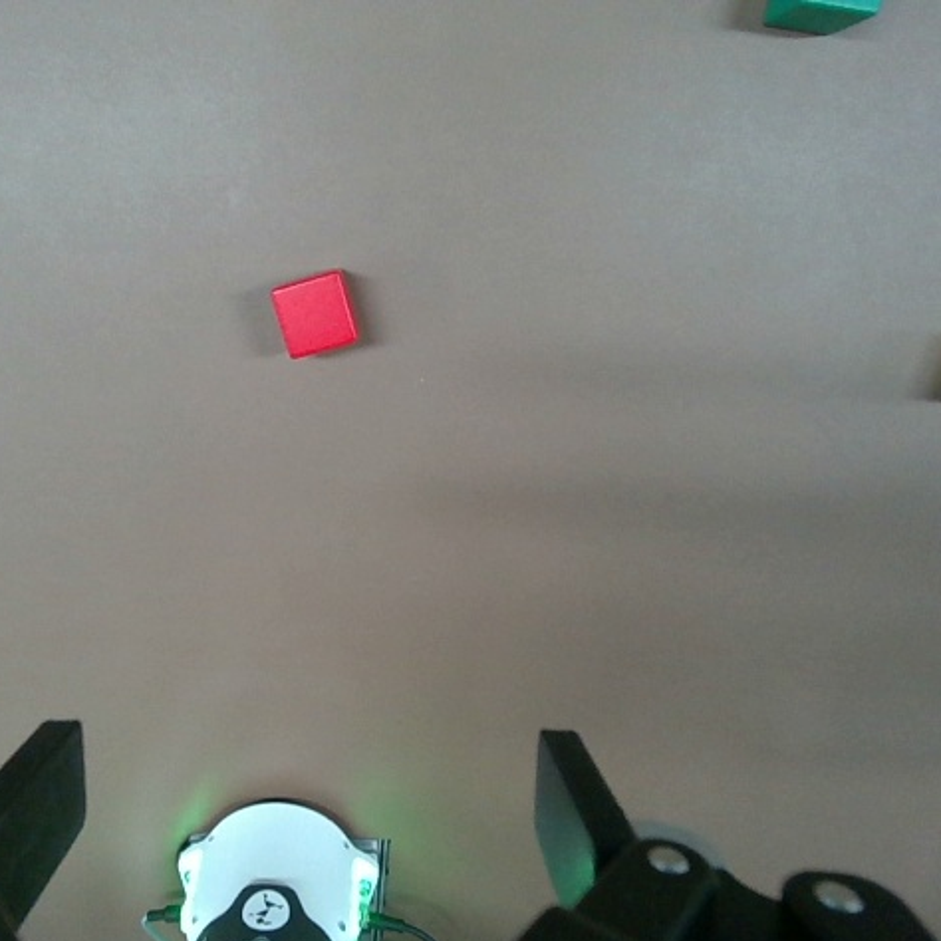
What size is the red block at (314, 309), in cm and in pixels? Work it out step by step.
Real size ≈ 5.5 cm
Edges: (306, 276), (327, 355)
Size in pixels = √((327 - 306)² + (355 - 276)²) = 82 px
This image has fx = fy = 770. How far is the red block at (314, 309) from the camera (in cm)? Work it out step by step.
Distance = focal length · real size / size in pixels = 770 · 5.5 / 82 = 51.6 cm
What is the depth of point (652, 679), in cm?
66.9
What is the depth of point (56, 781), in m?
0.140
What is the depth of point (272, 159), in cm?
54.5
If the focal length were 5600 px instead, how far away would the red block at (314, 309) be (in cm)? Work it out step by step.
Distance = focal length · real size / size in pixels = 5600 · 5.5 / 82 = 375.6 cm
